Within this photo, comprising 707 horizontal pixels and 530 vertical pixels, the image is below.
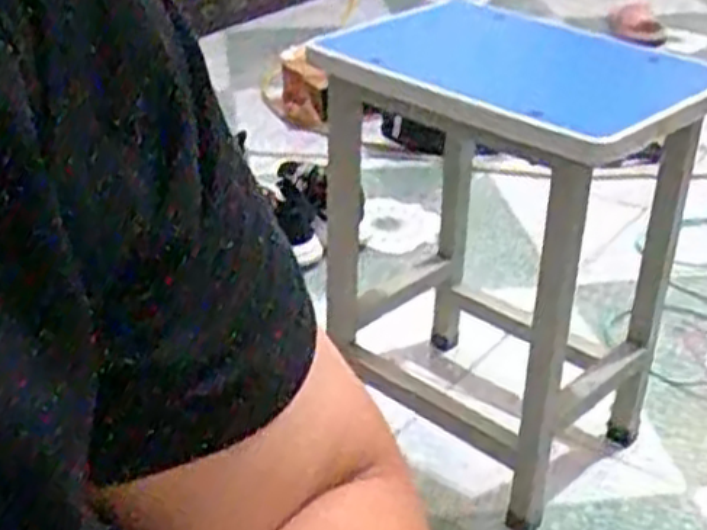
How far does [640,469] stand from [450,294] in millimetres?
307

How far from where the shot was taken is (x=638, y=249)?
1.635 metres

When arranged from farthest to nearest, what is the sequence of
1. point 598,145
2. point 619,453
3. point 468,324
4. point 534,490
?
1. point 468,324
2. point 619,453
3. point 534,490
4. point 598,145

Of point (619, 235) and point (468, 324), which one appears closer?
point (468, 324)

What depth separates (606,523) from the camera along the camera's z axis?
1024 millimetres

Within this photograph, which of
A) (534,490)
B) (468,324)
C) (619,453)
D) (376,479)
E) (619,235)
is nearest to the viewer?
(376,479)

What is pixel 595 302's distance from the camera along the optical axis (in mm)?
1367

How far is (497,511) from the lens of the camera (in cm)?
102.5

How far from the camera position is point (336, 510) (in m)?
0.289

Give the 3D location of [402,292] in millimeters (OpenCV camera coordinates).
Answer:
(63, 35, 1289)

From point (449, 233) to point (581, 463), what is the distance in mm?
308

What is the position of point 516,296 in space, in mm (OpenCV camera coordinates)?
(210, 41, 1308)

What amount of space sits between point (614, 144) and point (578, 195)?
60mm

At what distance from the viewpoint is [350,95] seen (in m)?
1.040

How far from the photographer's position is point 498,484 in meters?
1.017

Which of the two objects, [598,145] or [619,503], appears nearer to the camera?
[598,145]

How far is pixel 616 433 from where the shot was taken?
1.139m

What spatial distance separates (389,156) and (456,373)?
2.265 feet

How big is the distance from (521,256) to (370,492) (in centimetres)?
126.6

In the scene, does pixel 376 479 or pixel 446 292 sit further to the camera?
pixel 446 292

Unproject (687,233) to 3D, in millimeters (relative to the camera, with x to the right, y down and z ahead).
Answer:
(535, -51, 1623)

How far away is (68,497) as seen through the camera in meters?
0.272

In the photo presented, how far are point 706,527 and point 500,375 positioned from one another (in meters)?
0.299
